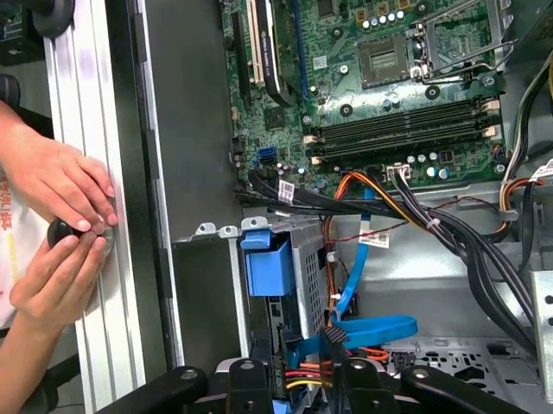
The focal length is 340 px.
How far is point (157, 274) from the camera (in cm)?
21.4
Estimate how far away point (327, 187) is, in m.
0.33
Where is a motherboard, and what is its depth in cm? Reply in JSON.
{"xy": [377, 88], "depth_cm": 31.2}
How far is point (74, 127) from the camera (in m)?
0.47
